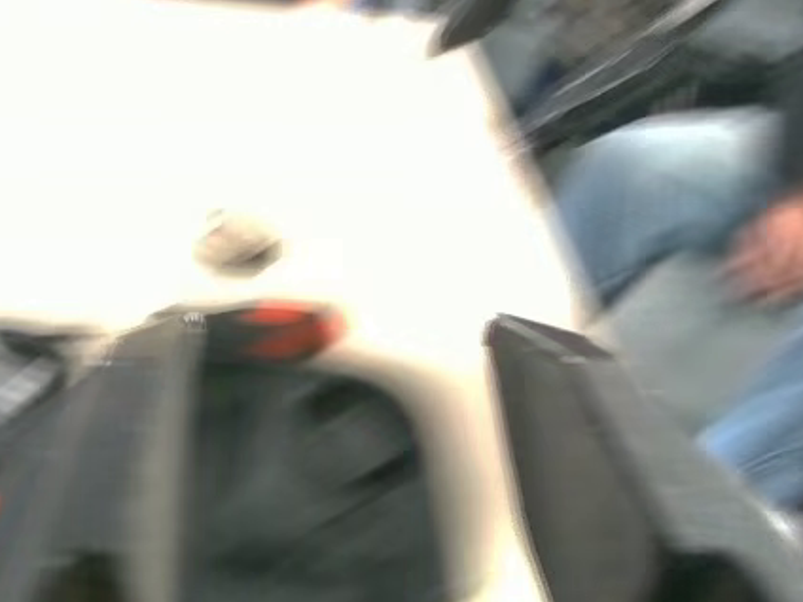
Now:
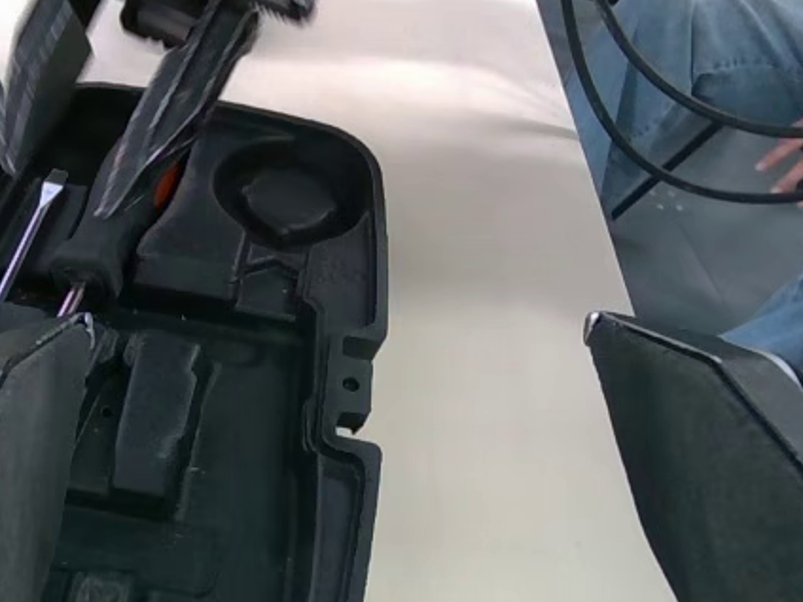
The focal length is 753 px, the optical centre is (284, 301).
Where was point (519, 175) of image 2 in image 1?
hidden
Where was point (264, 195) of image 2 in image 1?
[322, 440]
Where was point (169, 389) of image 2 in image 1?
out of view
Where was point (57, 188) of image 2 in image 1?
hidden
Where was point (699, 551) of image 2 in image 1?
on the gripper
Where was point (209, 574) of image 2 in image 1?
out of view
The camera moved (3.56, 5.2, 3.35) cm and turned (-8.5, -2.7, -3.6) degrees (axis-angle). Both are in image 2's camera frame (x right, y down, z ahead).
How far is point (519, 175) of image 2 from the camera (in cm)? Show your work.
Same point in image 1: hidden, so can't triangulate
Depth by eye ≈ 33.5 cm
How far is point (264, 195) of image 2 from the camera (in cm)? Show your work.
Same point in image 1: (322, 440)
Lens distortion: small
Corrected for the turn = (322, 440) rotated by (8.5, 2.7, 3.6) degrees = (352, 330)
Disparity in y = 330 - 195 = 135 px
Pixels from centre = 330 - 301 = 29 px
Depth = (focal length × move down - pixels from centre × move ahead) / disparity = (753 × 5.2 - 29 × 3.35) / 135 = (3915.6 - 97.15) / 135 = 3818.45 / 135 = 28.3 cm
